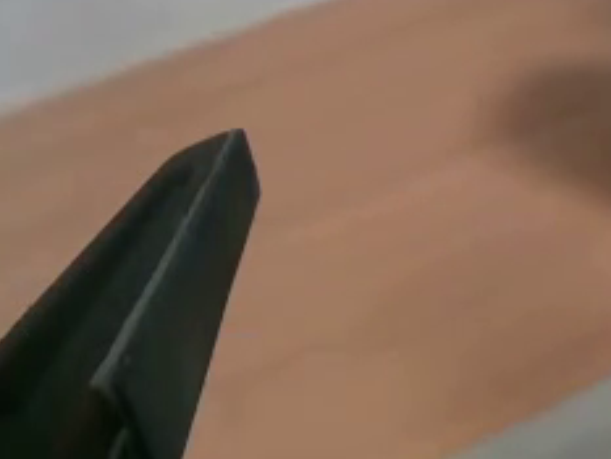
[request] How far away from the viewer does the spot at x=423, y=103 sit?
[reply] 742mm
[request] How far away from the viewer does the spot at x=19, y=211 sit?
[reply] 782mm
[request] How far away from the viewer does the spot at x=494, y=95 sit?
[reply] 725mm
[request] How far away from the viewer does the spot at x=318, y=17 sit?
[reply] 901mm
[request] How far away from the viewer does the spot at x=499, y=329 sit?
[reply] 543mm
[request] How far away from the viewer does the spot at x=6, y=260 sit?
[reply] 739mm
